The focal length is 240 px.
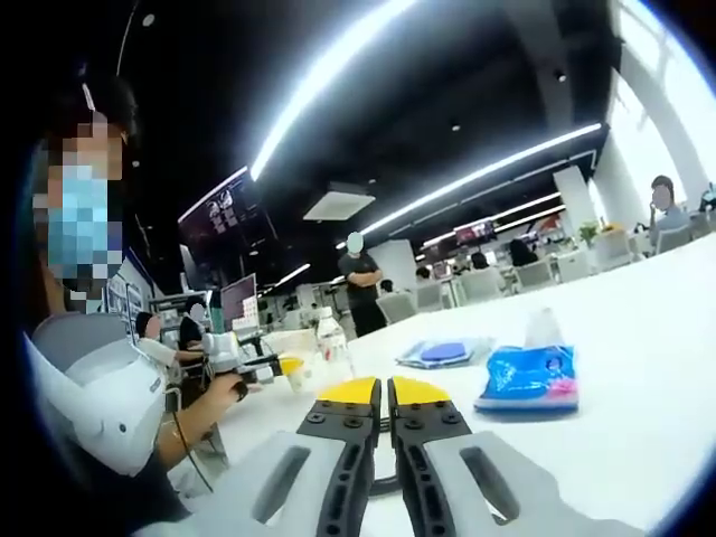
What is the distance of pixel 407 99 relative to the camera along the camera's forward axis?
227.4 cm

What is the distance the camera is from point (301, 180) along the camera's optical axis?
3274 mm

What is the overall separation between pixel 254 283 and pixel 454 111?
3.203 meters

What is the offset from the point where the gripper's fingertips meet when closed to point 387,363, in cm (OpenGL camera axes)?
(0.5, -18.5, -46.5)

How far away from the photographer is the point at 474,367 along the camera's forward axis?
394 mm

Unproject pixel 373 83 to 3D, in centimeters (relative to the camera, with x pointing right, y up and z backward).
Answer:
(-8.9, 201.4, -194.7)

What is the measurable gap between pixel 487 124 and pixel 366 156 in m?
1.985

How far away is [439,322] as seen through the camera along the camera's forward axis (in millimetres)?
993

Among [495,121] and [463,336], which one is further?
[495,121]

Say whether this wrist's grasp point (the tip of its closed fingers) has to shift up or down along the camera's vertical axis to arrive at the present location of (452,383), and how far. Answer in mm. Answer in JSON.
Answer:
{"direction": "down", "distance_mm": 135}

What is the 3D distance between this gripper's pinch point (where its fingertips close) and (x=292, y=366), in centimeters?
35.2

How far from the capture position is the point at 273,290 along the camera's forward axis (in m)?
5.563

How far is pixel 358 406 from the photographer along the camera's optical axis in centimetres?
8.2

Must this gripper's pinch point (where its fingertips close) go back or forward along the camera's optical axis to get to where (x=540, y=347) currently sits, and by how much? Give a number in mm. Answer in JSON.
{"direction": "forward", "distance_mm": 97}

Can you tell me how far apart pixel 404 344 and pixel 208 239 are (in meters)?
1.044

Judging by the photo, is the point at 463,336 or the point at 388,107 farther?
the point at 388,107

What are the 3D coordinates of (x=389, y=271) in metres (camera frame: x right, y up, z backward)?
(0.190, 0.008, -5.281)

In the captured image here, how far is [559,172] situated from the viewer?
13.096ft

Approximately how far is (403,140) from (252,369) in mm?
3416

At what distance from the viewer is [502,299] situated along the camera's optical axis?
3.507ft

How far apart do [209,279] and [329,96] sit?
7.077 ft

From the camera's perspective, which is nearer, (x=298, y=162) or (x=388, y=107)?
(x=388, y=107)

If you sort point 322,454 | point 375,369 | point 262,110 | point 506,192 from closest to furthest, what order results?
point 322,454
point 375,369
point 262,110
point 506,192

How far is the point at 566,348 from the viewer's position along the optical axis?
0.649 feet

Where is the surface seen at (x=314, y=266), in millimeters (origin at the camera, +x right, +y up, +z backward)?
(-1578, 115, -5496)

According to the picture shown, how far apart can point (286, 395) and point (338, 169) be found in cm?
340.2

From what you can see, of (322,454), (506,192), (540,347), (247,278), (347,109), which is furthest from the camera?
(506,192)
